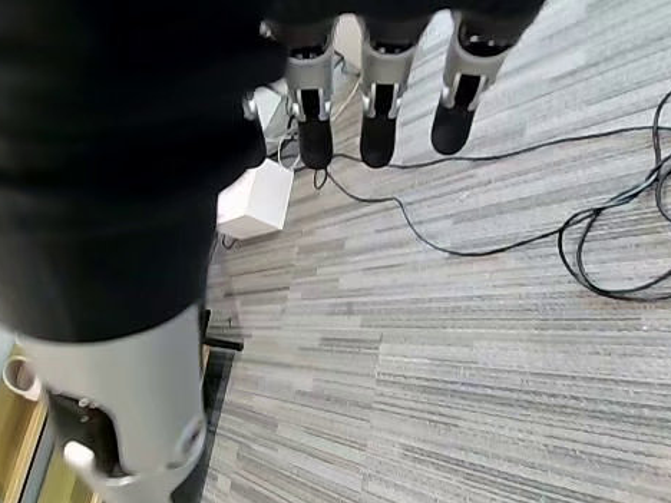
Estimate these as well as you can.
Is the spot at (409, 111) at less than 30 inches from the camera?
Answer:
No
Depth-wise, which is further back, the spot at (641, 260) or the spot at (631, 49)?
Answer:
The spot at (631, 49)
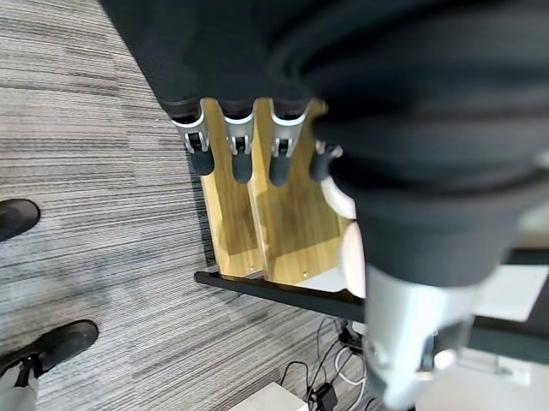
Is the spot at (407, 391) at less than 8 inches from the camera?
Answer:
Yes
Depth-wise, which is further back, the spot at (378, 289) or the spot at (81, 130)?
Answer:
The spot at (81, 130)
